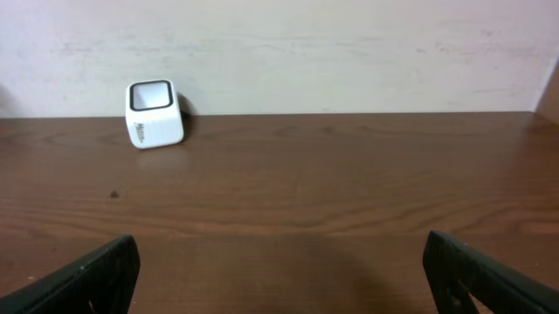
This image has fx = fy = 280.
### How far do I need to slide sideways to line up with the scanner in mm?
Left 208 millimeters

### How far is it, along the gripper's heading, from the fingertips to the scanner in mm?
388 millimeters

